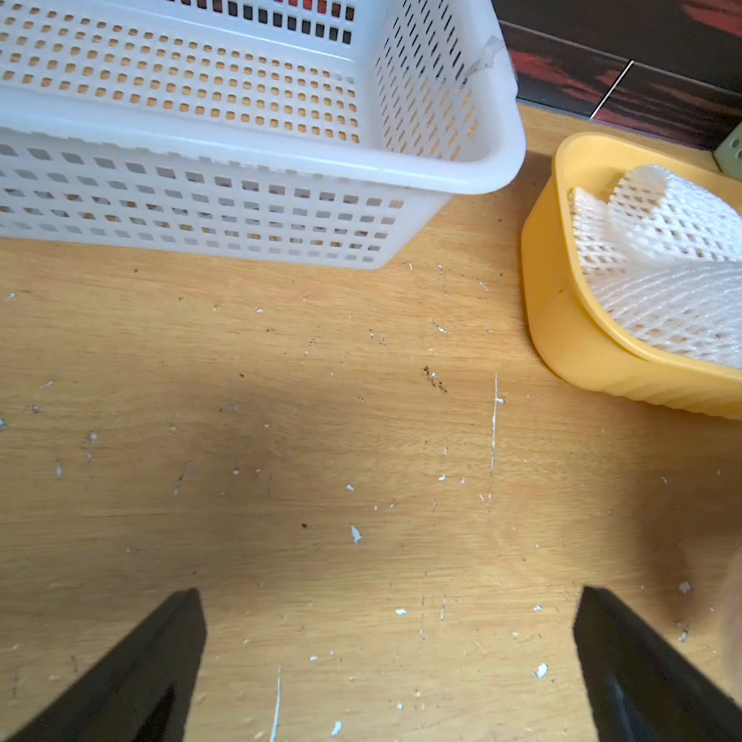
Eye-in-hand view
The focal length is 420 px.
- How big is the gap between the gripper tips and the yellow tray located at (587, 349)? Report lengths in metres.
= 0.195
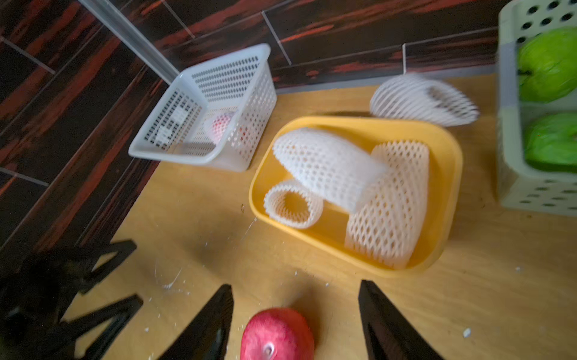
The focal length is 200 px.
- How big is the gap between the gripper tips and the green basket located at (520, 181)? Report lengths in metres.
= 0.208
